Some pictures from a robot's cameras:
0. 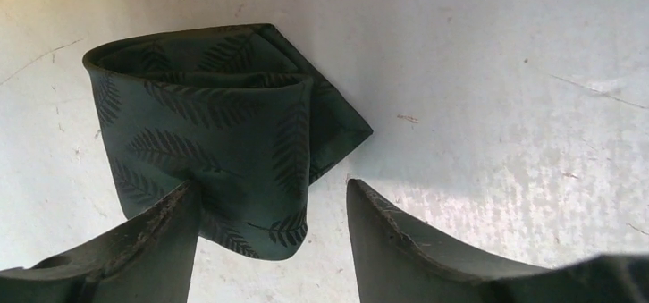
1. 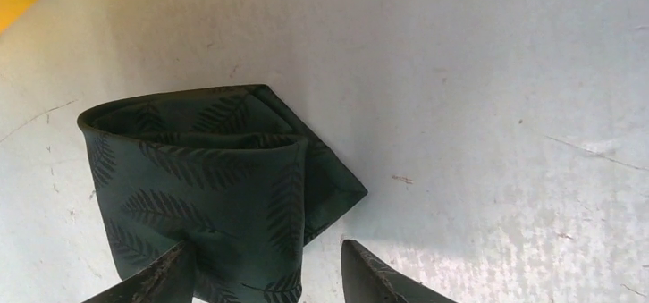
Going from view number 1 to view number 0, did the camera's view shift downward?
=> yes
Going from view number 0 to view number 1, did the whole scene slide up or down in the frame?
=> down
